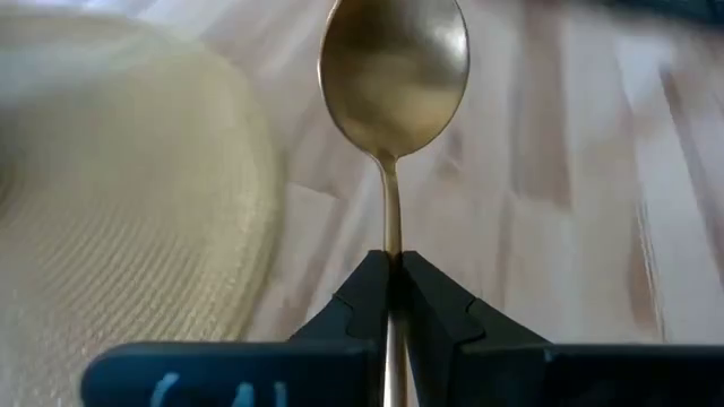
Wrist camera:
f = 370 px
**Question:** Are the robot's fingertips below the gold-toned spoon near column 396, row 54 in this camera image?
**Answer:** Yes.

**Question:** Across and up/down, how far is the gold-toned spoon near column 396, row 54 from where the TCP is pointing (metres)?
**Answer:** The gripper is lined up with the gold-toned spoon near column 396, row 54 once it moves 0.001 meters left and 0.060 meters up.

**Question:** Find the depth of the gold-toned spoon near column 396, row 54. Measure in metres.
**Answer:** The gold-toned spoon near column 396, row 54 has a depth from the camera of 0.102 meters.

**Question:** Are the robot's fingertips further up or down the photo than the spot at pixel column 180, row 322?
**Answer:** In the photo, the robot's fingertips appear further up.

